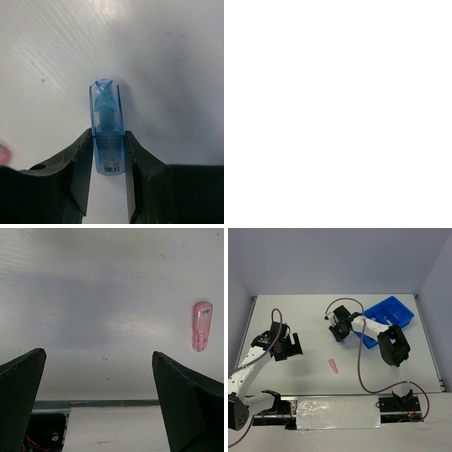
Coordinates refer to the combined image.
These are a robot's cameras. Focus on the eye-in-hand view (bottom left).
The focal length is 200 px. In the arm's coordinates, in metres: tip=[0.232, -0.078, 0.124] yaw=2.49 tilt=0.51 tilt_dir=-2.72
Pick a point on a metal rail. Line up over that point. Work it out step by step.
Metal rail: at (95, 403)
Going straight down, the gripper lands at: (77, 307)
Gap right in the picture ~ 0.022 m
Gap up in the picture ~ -0.171 m
Picture right, in the arm's axes = (cos(yaw), sin(yaw)) = (cos(2.49), sin(2.49)) = (-0.795, 0.606)
Picture up, in the arm's axes = (-sin(yaw), cos(yaw)) = (-0.606, -0.795)
Move = gap right * picture right + gap up * picture up = 0.022 * (-0.795, 0.606) + (-0.171) * (-0.606, -0.795) = (0.086, 0.149) m
Target = tip + move = (0.232, -0.078) + (0.086, 0.149) = (0.318, 0.071) m
Length of the move = sqrt(0.086**2 + 0.149**2) = 0.172 m
Lined up to begin with (within 0.02 m)? 0.172 >= 0.02, so no
